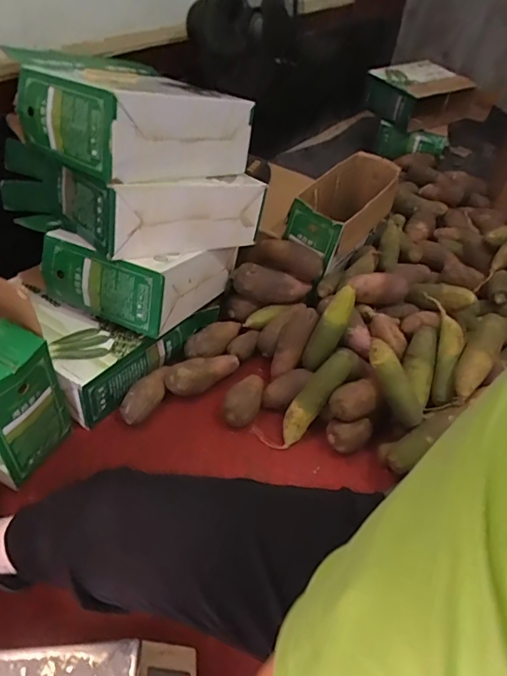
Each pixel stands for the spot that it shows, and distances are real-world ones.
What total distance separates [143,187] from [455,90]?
61.28 inches

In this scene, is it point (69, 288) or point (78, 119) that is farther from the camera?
point (69, 288)

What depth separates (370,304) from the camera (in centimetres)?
108.1

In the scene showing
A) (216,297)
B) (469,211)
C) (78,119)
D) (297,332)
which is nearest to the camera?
(78,119)

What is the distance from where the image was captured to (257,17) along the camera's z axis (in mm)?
996

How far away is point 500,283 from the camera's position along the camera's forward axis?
119.2 cm

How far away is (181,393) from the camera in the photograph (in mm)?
967

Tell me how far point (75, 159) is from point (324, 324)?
0.556 m

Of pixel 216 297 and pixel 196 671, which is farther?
pixel 216 297

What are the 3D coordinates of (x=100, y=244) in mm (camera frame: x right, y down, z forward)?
(-283, -173, 861)

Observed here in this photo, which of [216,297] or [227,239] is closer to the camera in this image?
[227,239]

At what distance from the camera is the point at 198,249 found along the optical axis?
0.978 metres

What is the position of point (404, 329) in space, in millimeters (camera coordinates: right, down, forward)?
(329, -18, 1018)

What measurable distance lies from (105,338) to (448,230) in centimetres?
113.0

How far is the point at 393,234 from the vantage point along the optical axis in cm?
143.5

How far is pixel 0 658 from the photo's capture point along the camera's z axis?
568 mm

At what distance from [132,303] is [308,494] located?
0.539 m

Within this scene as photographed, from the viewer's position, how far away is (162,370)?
96.7 cm

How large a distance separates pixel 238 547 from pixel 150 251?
60.8cm

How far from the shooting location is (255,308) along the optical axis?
116.0 cm

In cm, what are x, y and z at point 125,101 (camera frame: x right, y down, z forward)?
(-20.0, -37.0, 73.1)

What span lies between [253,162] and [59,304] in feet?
2.238

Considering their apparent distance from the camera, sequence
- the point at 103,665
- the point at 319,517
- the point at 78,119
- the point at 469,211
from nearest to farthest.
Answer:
the point at 319,517, the point at 103,665, the point at 78,119, the point at 469,211
